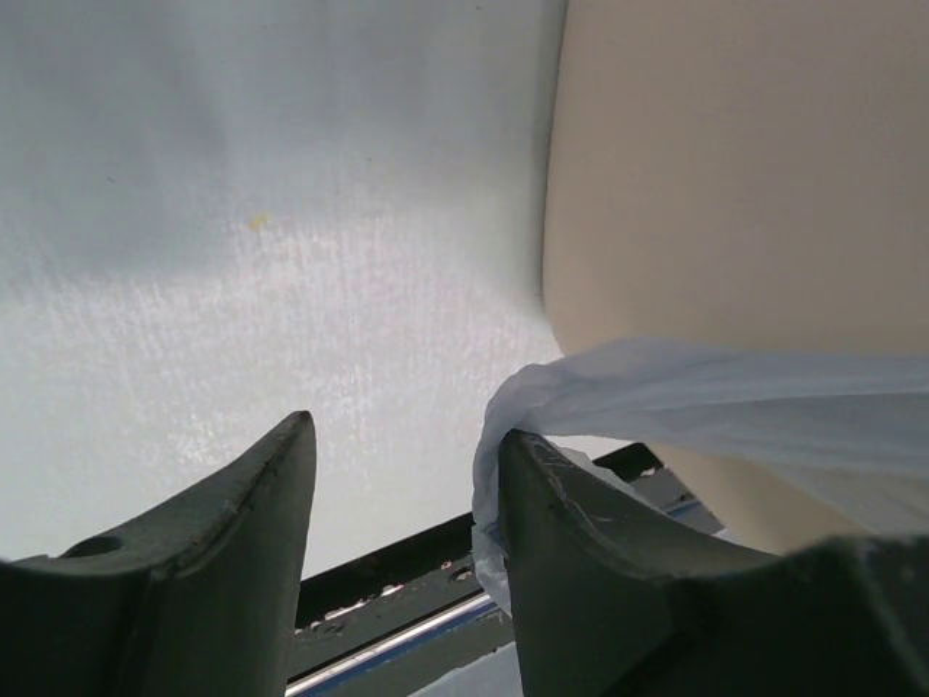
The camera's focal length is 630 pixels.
Side of the pale bag at x=778, y=395 with respect to the end effector: left or right?
Answer:
right
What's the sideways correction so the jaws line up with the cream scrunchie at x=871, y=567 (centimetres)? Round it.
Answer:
not in the image
